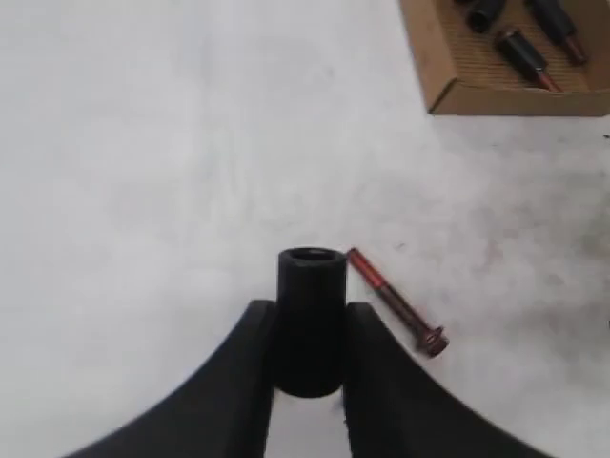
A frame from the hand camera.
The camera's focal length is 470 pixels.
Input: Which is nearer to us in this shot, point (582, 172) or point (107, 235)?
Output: Point (107, 235).
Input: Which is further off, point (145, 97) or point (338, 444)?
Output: Point (145, 97).
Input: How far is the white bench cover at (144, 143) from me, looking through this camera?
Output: 0.278 m.
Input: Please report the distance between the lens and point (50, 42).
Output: 0.290 m.
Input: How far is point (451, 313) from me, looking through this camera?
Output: 0.278 m.
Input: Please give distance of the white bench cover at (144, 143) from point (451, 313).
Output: 0.206 m.
